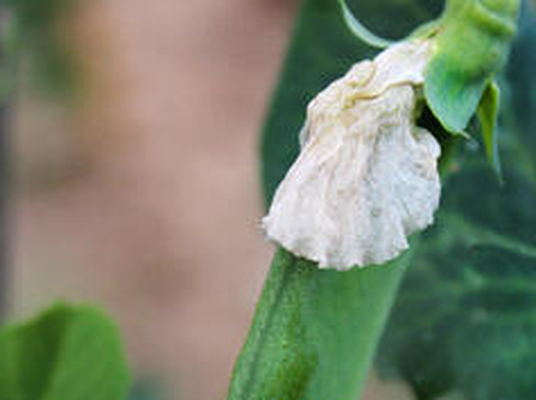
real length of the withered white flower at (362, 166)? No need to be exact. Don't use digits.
two centimetres
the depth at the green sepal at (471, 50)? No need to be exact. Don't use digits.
sixteen centimetres
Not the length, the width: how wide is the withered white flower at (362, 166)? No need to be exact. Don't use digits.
one centimetre
